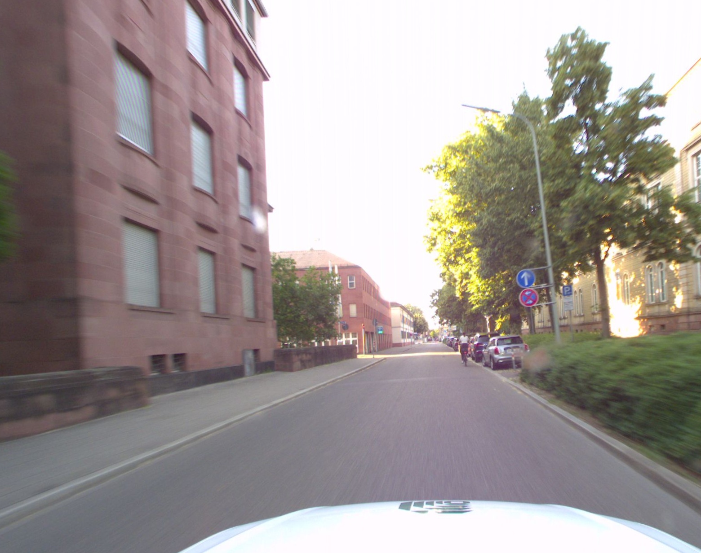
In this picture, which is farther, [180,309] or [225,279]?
[225,279]

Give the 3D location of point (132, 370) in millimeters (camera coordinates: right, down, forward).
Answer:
(-4802, 2184, 10738)

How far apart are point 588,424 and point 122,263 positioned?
1184cm

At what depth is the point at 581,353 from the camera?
8.13 meters

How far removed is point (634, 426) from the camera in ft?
15.9

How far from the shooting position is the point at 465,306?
4621 cm

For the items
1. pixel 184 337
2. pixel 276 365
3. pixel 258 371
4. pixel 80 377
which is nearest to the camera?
pixel 80 377

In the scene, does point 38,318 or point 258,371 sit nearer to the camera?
point 38,318

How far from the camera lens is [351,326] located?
4695cm

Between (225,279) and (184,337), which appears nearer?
(184,337)

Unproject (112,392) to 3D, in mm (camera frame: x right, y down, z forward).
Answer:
(-4893, 2490, 10013)

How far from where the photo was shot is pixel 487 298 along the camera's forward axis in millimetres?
34662

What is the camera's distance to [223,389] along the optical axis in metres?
14.6

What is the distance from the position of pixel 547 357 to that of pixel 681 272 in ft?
84.6

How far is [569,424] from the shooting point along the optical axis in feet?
21.6

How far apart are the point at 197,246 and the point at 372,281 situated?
40491mm

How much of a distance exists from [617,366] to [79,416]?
983 centimetres

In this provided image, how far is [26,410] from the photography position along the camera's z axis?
8.12 m

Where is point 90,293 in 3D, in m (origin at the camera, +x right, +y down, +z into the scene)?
(-5.78, 0.50, 11.26)

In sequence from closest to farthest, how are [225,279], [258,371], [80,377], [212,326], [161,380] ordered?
[80,377], [161,380], [212,326], [225,279], [258,371]

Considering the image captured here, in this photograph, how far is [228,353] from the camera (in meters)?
17.2

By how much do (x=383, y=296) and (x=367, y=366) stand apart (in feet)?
144

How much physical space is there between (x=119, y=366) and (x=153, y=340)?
4.64 ft
